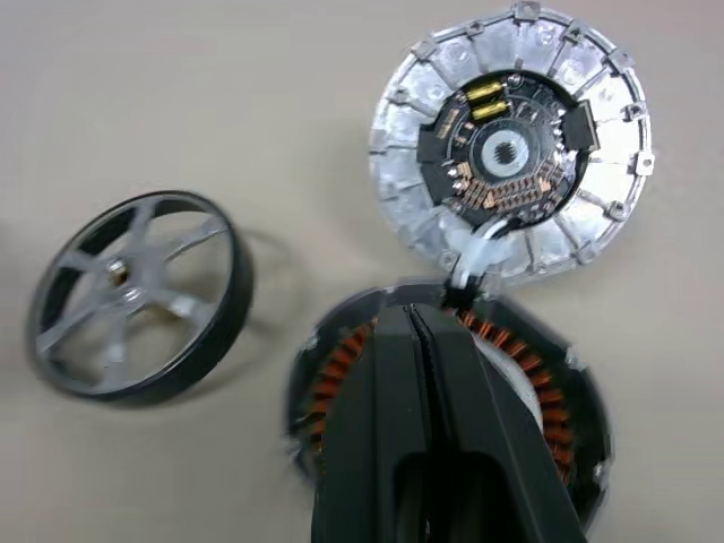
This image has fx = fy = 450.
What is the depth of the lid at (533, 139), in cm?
14.2
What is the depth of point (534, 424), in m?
0.065
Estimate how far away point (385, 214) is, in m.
0.150
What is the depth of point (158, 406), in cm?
15.4
